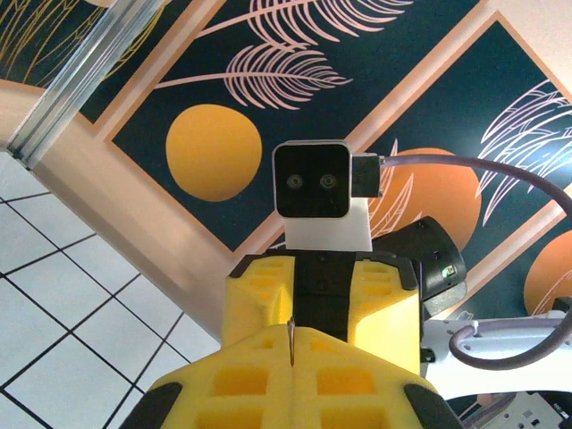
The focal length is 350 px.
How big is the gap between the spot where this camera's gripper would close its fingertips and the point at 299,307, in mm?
102

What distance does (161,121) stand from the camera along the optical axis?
642mm

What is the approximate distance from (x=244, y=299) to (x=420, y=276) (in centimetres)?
11.0

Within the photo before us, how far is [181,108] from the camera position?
63.6 centimetres

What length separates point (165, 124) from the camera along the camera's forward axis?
2.110 ft

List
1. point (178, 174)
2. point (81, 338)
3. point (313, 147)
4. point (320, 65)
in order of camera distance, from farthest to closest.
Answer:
1. point (178, 174)
2. point (320, 65)
3. point (81, 338)
4. point (313, 147)

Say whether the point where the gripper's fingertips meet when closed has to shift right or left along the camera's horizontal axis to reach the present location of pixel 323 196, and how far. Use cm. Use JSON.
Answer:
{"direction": "right", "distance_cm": 2.1}

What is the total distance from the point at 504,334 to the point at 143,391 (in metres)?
0.406

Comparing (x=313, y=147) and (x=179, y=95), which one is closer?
(x=313, y=147)

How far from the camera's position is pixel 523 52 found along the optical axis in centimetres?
59.0

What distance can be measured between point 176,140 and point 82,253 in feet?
0.822

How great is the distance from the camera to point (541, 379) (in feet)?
0.994

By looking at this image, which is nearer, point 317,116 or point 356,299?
point 356,299

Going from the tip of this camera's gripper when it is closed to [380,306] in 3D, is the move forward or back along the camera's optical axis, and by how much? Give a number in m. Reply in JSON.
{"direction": "forward", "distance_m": 0.028}

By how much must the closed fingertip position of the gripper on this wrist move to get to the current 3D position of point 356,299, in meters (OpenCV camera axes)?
(0.024, -0.005, 0.031)

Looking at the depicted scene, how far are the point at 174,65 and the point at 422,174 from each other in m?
0.484

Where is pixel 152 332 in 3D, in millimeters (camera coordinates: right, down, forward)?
(-197, 172, 525)

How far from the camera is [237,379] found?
0.236 ft

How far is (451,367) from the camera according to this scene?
287mm

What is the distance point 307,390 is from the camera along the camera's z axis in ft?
0.204

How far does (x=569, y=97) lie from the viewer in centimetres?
60.3

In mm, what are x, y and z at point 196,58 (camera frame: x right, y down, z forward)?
(-154, -277, 616)

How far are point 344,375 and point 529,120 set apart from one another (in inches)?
28.07

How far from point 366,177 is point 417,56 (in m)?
0.511

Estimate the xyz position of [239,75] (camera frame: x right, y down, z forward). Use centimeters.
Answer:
(-7.9, -24.8, 62.0)

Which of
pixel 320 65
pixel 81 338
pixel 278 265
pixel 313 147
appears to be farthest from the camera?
pixel 320 65
